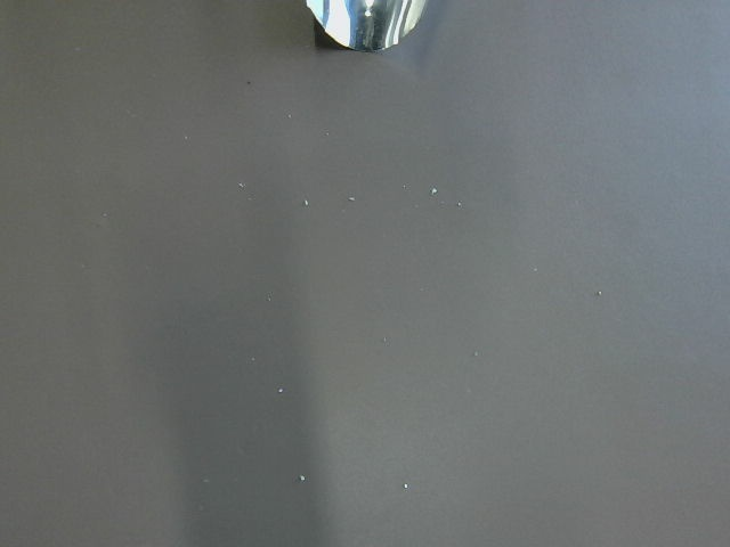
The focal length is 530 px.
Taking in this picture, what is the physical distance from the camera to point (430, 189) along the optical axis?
332 millimetres

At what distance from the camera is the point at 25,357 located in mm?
342

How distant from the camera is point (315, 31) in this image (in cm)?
33.1

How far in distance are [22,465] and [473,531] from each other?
0.975ft

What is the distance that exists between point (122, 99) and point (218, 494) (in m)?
0.261

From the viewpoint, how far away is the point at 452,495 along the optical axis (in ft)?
1.109

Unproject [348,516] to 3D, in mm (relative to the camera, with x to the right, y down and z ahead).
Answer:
(-12, 158, 340)

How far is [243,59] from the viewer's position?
13.08 inches

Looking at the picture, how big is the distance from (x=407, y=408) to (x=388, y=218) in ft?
0.401

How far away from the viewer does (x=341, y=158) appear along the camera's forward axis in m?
0.333

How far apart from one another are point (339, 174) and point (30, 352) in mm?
231

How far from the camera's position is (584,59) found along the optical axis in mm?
327

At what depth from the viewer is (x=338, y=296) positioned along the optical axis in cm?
33.6

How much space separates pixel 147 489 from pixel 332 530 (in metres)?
0.123

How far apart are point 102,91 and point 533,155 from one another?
27.6cm

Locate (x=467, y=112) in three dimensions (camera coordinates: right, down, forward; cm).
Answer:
(6.3, -10.0, 33.0)

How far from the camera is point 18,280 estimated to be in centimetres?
34.0

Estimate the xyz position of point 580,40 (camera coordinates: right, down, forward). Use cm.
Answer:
(13.3, -14.4, 32.7)
